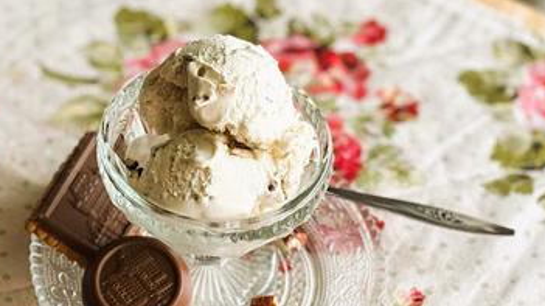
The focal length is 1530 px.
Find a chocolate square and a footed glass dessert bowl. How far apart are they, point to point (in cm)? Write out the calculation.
Chocolate square: at (78, 207), depth ≈ 66.1 cm
Footed glass dessert bowl: at (205, 241), depth ≈ 62.4 cm
Gap across the image ≈ 5.8 cm
Depth gap = 66.1 - 62.4 = 3.7 cm
Distance = sqrt(gap across the image^2 + depth gap^2) = sqrt(5.8^2 + 3.7^2) = 6.9 cm
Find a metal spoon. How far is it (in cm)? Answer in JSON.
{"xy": [423, 213], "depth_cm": 69.3}
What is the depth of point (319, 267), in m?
0.68
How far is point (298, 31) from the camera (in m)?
0.79
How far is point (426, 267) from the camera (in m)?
0.69
